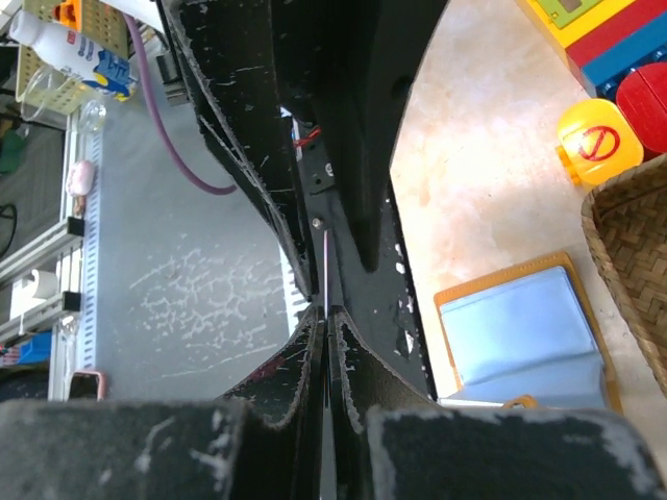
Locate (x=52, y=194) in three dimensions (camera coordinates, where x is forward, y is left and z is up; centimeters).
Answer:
(281.0, 174.7, 34.7)

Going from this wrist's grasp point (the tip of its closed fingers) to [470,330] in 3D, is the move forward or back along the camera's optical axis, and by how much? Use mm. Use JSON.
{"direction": "forward", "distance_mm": 182}

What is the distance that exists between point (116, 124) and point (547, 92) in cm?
64.0

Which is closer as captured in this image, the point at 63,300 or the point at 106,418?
the point at 106,418

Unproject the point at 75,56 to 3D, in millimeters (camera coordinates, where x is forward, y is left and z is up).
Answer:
(628, 359, 269)

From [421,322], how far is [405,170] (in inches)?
5.29

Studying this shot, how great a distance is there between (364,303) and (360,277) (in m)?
0.024

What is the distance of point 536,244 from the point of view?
1.062 feet

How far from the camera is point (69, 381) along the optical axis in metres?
0.628

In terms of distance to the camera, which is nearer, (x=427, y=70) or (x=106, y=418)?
(x=106, y=418)

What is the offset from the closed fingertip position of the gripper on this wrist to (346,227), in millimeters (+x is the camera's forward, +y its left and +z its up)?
(272, -14, 42)

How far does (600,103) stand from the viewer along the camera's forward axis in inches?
11.34

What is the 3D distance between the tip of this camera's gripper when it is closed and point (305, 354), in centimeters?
4.9

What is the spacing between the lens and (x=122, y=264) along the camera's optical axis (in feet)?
2.034

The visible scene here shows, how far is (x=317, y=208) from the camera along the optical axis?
1.450 ft

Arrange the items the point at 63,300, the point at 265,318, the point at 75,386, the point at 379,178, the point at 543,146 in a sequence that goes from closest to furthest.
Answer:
the point at 379,178 < the point at 543,146 < the point at 265,318 < the point at 75,386 < the point at 63,300

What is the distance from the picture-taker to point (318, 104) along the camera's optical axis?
141mm

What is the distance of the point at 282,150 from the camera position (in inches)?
5.21

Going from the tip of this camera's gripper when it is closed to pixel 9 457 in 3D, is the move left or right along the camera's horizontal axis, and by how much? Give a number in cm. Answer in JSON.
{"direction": "left", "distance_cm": 2.1}

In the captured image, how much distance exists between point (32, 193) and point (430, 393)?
11.158ft

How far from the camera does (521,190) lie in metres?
0.338

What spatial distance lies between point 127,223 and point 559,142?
1.805ft

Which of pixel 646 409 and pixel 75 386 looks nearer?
pixel 646 409

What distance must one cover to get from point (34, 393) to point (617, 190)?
3.240 feet

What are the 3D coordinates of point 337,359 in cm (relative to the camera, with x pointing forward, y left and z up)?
(9.8, -0.1, -2.4)

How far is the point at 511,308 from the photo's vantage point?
31.5 cm

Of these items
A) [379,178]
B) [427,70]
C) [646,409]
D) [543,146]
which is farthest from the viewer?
[427,70]
